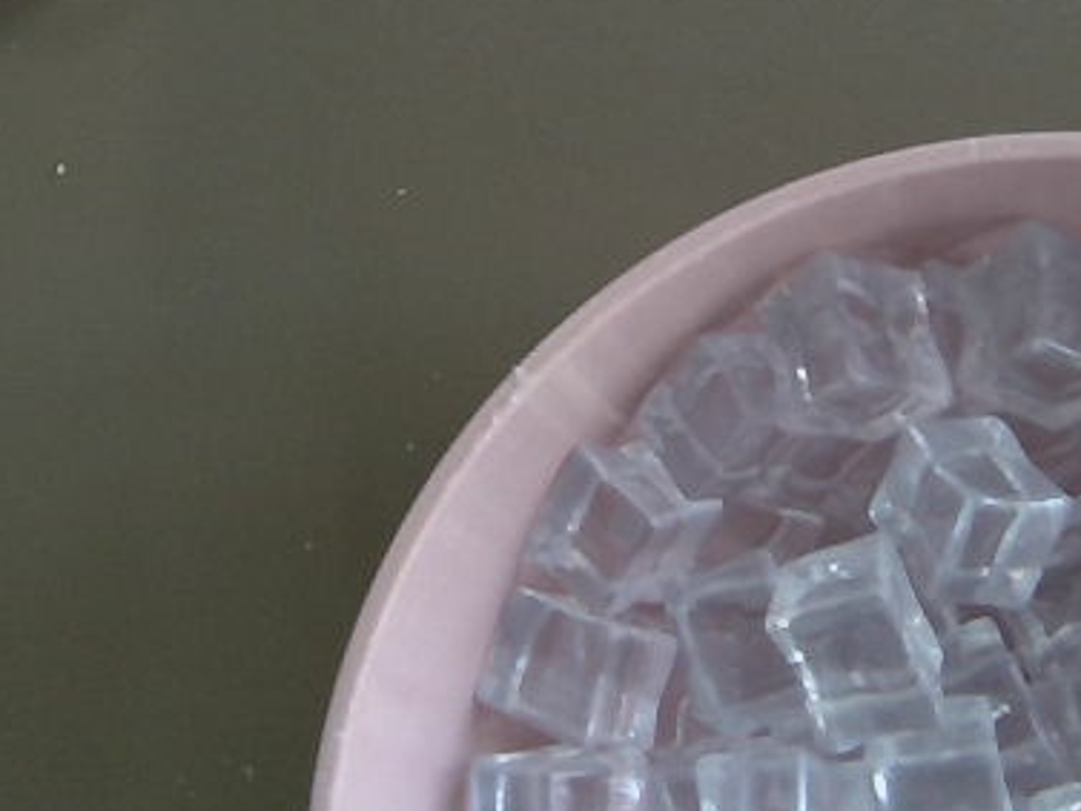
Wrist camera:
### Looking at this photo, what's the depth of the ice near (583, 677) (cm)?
22.0

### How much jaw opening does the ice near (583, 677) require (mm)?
29

